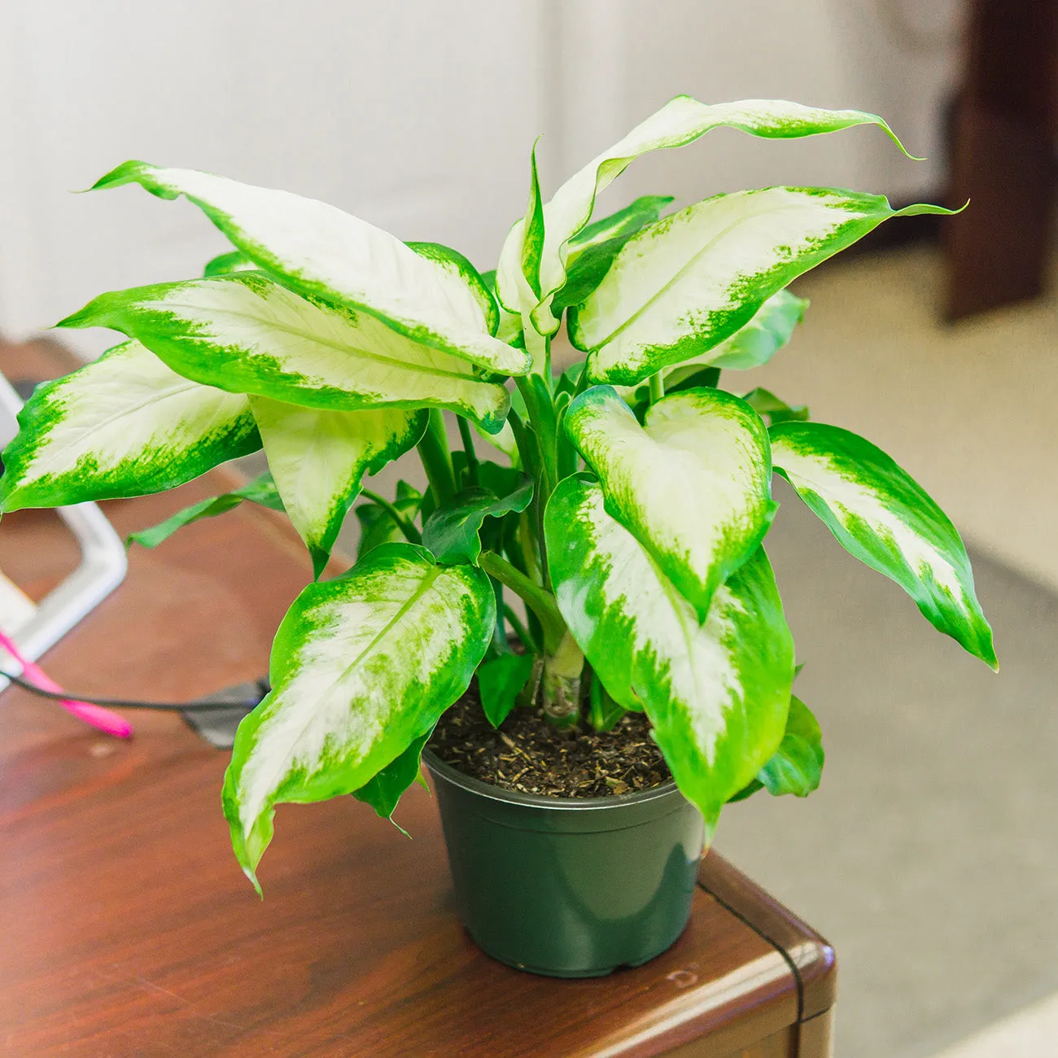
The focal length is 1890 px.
Tell me how long the variegated leaf at pixel [291, 348] is, end to end.
A. 219 mm B. 112 mm C. 428 mm D. 839 mm
A. 219 mm
The green plastic pot at pixel [570, 872] — how wide is it in reality?
A. 144 mm B. 35 mm C. 17 mm D. 71 mm
A. 144 mm
Estimate the physical length of the pot rim at pixel [543, 797] from the picture.
A. 141 mm B. 212 mm C. 94 mm
A. 141 mm
Give me the range from the camera to the variegated leaf at pixel [291, 348].
A. 662 mm B. 966 mm C. 1410 mm
B. 966 mm
Estimate depth: the pot rim at pixel [543, 797].
A. 377 mm B. 1055 mm C. 630 mm D. 1765 mm
B. 1055 mm
Please tell me the depth of the green plastic pot at pixel [570, 872] as seen from the camera.
A. 1081 mm B. 243 mm C. 512 mm
A. 1081 mm
